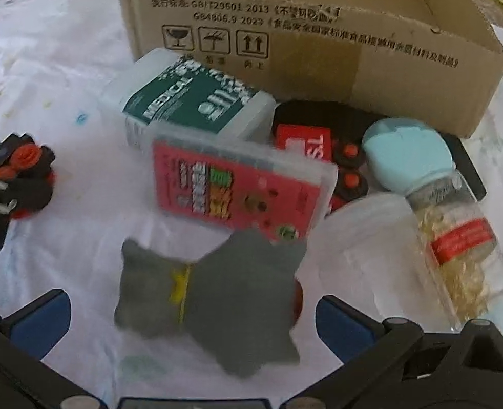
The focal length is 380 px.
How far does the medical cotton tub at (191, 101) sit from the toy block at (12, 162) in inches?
about 4 in
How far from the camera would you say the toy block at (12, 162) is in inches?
about 7 in
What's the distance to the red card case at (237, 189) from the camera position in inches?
about 7 in
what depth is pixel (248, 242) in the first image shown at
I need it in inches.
about 6 in
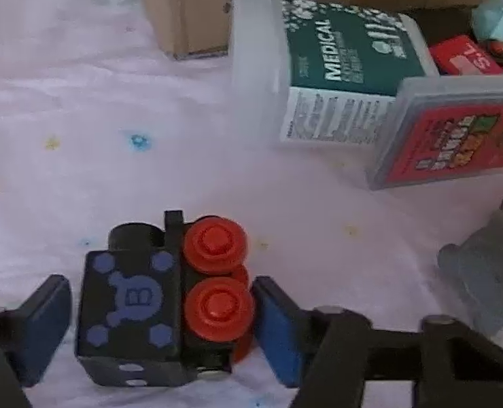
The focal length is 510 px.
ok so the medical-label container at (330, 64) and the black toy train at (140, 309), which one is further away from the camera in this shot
the medical-label container
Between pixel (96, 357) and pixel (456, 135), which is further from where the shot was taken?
pixel (456, 135)
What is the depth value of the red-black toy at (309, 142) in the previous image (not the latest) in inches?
about 8 in
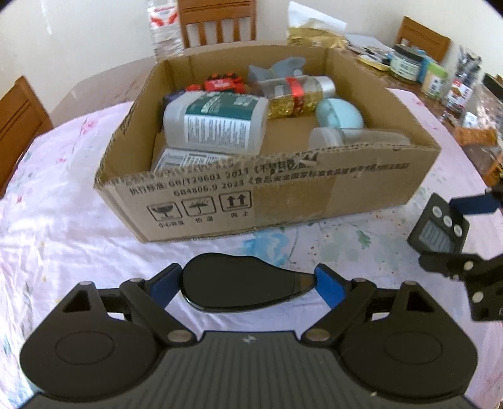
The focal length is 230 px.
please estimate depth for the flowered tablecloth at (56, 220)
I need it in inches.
about 8 in
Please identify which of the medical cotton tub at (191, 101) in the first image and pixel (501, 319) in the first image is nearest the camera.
pixel (501, 319) in the first image
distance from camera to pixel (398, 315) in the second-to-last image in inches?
about 7 in
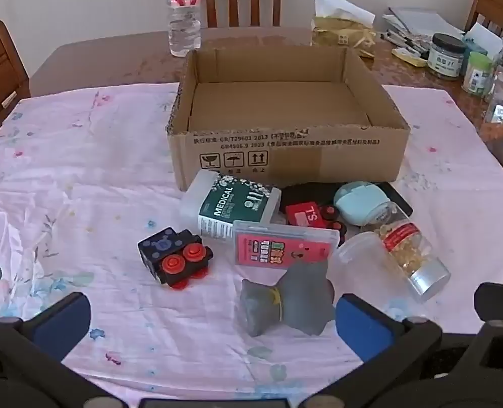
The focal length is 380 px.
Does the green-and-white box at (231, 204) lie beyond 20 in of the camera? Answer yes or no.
no
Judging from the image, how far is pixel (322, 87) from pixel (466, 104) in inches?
about 11 in
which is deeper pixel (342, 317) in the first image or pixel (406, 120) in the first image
pixel (406, 120) in the first image
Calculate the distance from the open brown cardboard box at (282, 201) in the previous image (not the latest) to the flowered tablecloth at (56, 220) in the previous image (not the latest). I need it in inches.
about 9 in
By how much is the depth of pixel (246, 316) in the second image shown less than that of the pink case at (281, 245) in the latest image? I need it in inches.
7 in
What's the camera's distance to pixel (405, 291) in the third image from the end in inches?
about 7 in
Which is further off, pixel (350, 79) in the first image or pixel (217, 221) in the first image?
pixel (350, 79) in the first image
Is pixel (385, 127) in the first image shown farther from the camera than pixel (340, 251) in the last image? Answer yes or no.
no
